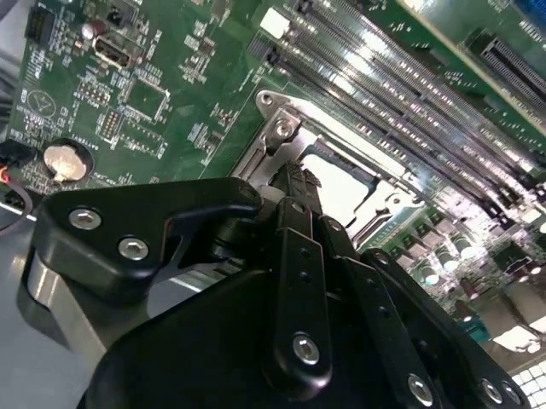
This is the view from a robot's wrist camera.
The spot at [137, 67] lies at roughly 14.4 centimetres from the camera.
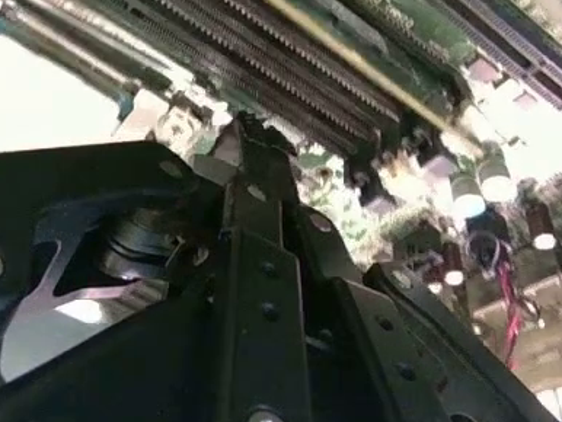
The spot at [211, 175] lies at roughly 12.6 centimetres from the camera.
